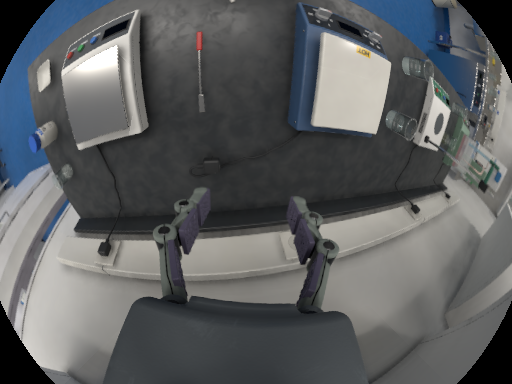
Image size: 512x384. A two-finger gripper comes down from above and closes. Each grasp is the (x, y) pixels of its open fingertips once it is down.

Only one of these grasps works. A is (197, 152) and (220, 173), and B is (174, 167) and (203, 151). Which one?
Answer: A

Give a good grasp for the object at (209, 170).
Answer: [[196, 150], [216, 174]]

